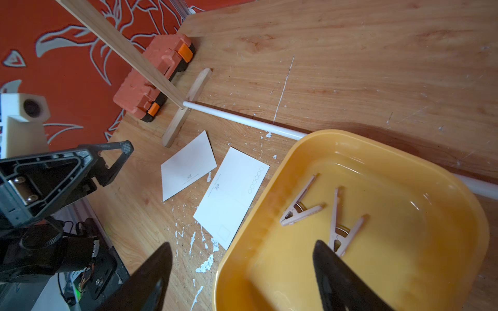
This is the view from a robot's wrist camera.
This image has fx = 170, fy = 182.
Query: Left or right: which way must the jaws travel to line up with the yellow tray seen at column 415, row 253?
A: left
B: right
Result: B
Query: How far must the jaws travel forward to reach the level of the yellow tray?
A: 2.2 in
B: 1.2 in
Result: A
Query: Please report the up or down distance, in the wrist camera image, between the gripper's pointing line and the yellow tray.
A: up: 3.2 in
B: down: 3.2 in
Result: B
